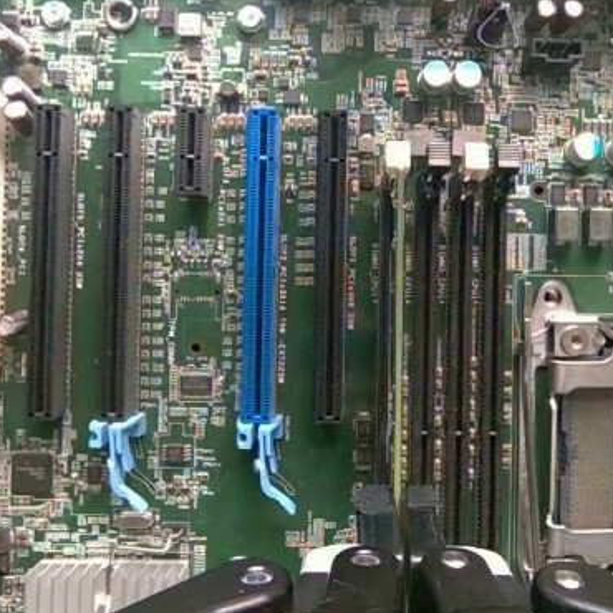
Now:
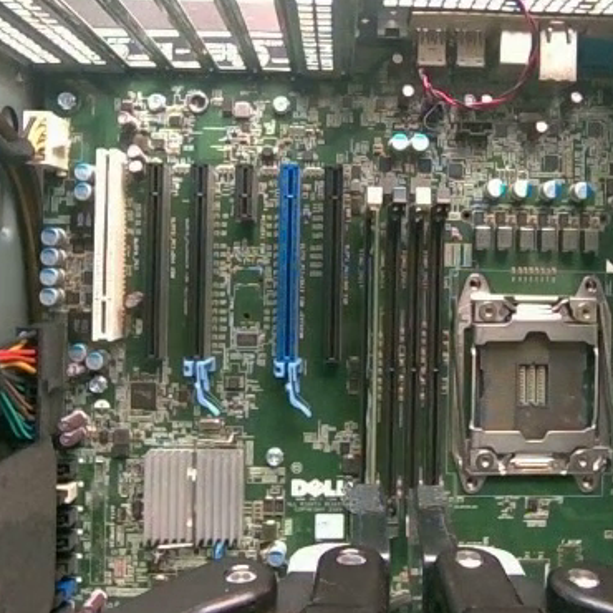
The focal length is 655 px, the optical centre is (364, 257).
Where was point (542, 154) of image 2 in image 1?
out of view
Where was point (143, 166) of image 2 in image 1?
[29, 110]
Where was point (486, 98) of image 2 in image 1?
[571, 6]
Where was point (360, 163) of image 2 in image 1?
[373, 109]
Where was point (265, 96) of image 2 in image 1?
[227, 6]
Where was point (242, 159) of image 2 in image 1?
[189, 102]
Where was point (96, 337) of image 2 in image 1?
out of view
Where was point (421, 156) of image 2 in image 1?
[468, 99]
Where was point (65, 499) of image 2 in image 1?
out of view
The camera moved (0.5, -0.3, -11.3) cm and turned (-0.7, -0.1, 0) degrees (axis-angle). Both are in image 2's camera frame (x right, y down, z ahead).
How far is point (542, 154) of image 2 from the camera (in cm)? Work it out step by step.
Match in image 1: out of view, so can't triangulate
Depth ≈ 31.6 cm
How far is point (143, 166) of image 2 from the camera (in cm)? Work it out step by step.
Match in image 1: (29, 110)
Lens distortion: small
Without the rotation = (29, 110) rotated by (0.7, 0.1, 0) degrees = (29, 102)
Parallax in x = 29 − 143 = -114 px
Pixels from centre = 29 − 364 = -335 px
Depth = (focal length × move right − pixels from centre × move ahead) ÷ parallax = (655 × 0.5 − (-335) × (-11.3)) ÷ (-114) = (327.5 − 3785.5) ÷ (-114) = -3458 ÷ (-114) = 30.3 cm
